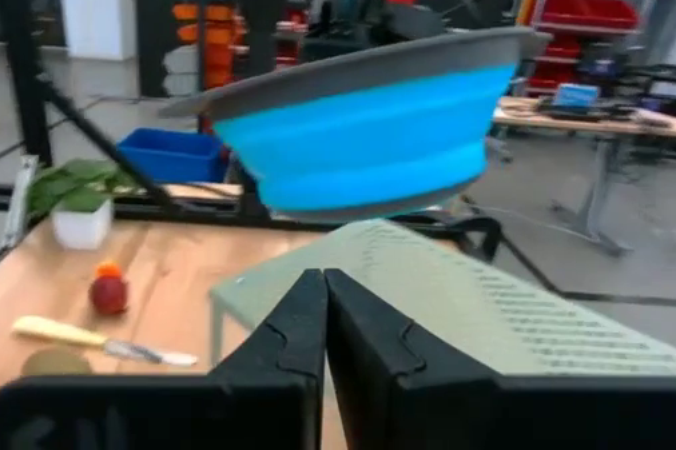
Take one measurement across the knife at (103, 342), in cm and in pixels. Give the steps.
True size: about 21.5 cm
Edges: (14, 322), (194, 363)
Size in the image = sqrt((194 - 14)^2 + (363 - 322)^2) = 185 px
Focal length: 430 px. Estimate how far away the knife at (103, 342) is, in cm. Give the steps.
Depth = focal length * true size / size in the image = 430 * 21.5 / 185 = 50.0 cm
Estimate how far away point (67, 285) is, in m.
0.581
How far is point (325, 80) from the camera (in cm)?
19.3
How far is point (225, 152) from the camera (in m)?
2.477
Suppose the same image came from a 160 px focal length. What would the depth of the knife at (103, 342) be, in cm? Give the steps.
Depth = focal length * true size / size in the image = 160 * 21.5 / 185 = 18.6 cm
